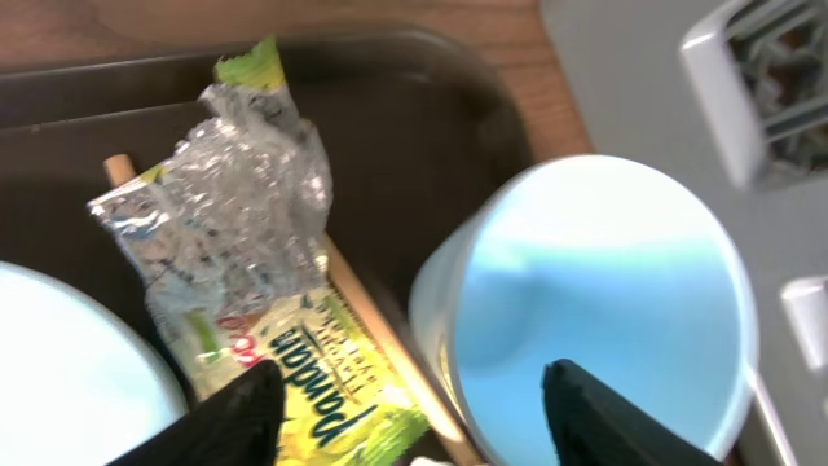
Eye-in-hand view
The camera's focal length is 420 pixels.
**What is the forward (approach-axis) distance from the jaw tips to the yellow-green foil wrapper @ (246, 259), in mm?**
approximately 48 mm

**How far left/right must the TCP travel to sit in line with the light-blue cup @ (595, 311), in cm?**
right by 6.3 cm

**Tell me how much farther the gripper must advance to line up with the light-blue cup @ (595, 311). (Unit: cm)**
approximately 4.9 cm

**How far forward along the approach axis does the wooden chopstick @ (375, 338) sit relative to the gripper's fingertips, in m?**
approximately 0.052 m

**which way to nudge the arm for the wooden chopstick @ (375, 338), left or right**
left

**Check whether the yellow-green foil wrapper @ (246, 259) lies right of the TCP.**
no

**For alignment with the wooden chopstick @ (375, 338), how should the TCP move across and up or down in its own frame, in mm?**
left by 14 mm, down by 31 mm

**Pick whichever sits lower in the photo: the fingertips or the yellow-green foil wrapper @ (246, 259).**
the fingertips

